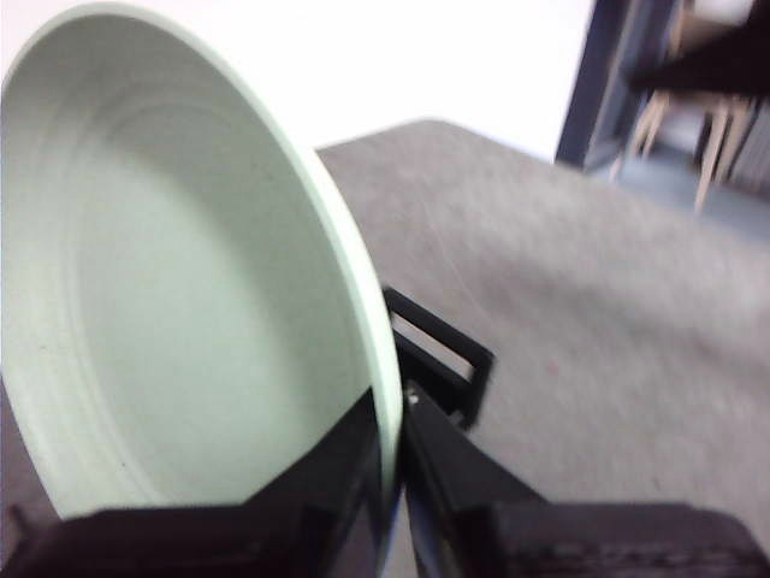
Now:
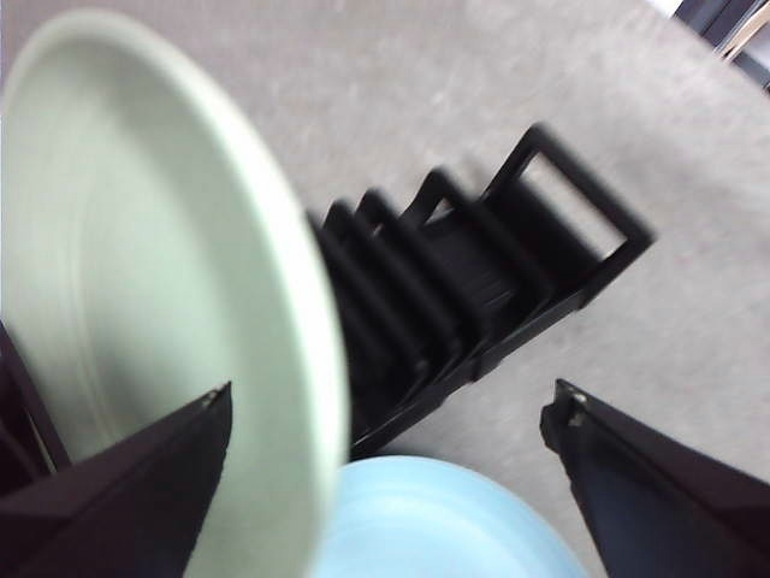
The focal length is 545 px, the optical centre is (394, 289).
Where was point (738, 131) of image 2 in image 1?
[599, 236]
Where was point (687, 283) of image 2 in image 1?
[559, 390]
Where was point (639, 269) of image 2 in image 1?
[510, 389]
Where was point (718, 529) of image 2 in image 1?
on the gripper
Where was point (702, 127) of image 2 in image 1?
[563, 242]
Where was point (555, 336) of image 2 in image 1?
hidden
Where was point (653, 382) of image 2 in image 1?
hidden
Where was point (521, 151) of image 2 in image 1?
hidden
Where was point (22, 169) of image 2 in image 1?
out of view
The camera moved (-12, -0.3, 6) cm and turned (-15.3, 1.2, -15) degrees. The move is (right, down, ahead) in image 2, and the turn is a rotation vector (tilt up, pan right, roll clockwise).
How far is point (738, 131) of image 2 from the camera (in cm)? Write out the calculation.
In image 1: (599, 236)
Lens distortion: small
Corrected for the turn = (599, 236) rotated by (15.3, -1.2, 15) degrees = (623, 142)
Disparity in x = 623 − 738 = -115 px
Pixels from centre = 623 − 394 = 229 px
Depth = (focal length × move right − pixels from centre × move ahead) ÷ disparity = (545 × (-12) − 229 × 6) ÷ (-115) = (-6540 − 1374) ÷ (-115) = -7914 ÷ (-115) = 68.8 cm
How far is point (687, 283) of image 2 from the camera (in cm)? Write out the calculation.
In image 1: (559, 390)
Lens distortion: small
Corrected for the turn = (559, 390) rotated by (15.3, -1.2, 15) degrees = (531, 281)
Disparity in x = 531 − 687 = -156 px
Pixels from centre = 531 − 394 = 137 px
Depth = (focal length × move right − pixels from centre × move ahead) ÷ disparity = (545 × (-12) − 137 × 6) ÷ (-156) = (-6540 − 822) ÷ (-156) = -7362 ÷ (-156) = 47.2 cm
